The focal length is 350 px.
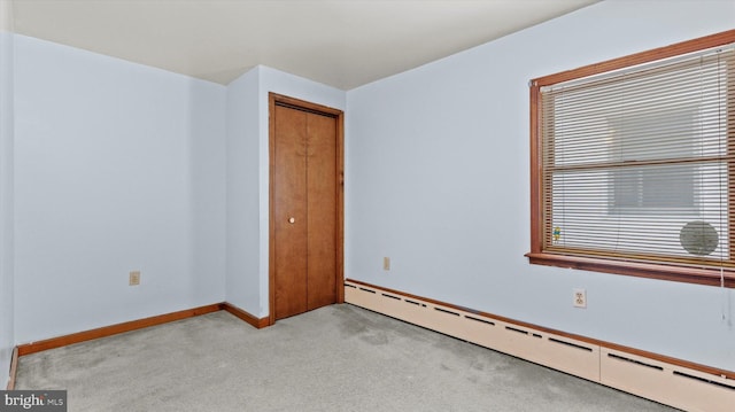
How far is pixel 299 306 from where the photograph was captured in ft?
11.4

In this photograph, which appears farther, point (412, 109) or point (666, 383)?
point (412, 109)

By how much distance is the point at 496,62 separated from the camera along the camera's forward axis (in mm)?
2615

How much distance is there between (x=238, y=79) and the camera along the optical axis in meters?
3.45

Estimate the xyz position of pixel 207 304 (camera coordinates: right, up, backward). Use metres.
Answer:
(-1.60, -0.99, -3.49)

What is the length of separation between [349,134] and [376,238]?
1181mm

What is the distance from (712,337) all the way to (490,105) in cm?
187

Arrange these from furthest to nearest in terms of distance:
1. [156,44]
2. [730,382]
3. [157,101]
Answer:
[157,101] → [156,44] → [730,382]

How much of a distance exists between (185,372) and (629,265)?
2.81 meters

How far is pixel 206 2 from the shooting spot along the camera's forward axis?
215cm

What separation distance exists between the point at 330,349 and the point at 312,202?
153 centimetres

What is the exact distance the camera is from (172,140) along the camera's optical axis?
3.29 metres

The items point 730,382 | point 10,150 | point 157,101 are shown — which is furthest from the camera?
point 157,101

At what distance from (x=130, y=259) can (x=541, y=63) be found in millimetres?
3619

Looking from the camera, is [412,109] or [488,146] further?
[412,109]

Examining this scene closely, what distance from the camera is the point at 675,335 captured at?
1890mm

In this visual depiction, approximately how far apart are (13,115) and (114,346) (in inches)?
70.6

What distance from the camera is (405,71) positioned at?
3.27 m

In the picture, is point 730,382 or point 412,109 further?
point 412,109

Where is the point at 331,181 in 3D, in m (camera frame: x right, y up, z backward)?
(-0.40, 0.26, -3.81)

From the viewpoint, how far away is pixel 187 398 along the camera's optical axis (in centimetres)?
198

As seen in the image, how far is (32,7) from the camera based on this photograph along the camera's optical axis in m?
2.16

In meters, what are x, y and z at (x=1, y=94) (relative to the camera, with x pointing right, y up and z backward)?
(-1.81, 0.55, -1.73)
